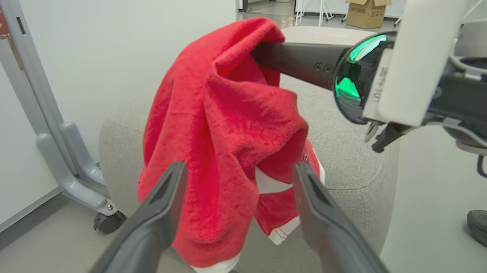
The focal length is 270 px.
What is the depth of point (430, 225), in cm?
69.4
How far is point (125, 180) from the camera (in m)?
0.515
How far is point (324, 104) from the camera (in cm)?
46.6
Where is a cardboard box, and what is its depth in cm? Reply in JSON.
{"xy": [366, 7], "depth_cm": 280.2}
